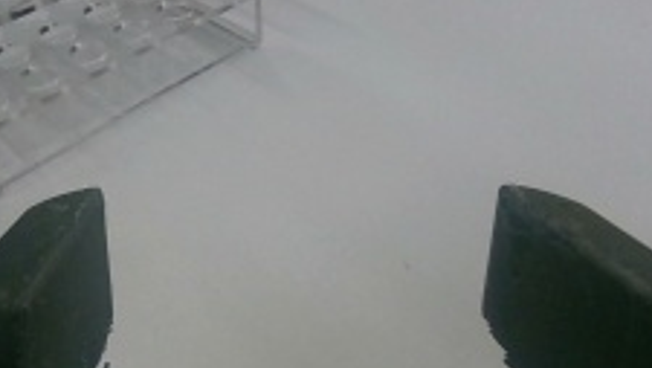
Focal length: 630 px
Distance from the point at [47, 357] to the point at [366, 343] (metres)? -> 0.144 metres
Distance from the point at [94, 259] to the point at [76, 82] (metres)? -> 0.191 metres
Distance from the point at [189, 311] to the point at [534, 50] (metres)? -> 0.222 metres
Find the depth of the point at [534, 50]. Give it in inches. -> 13.1 inches
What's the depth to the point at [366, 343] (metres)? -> 0.204 metres
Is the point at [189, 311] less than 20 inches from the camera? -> yes
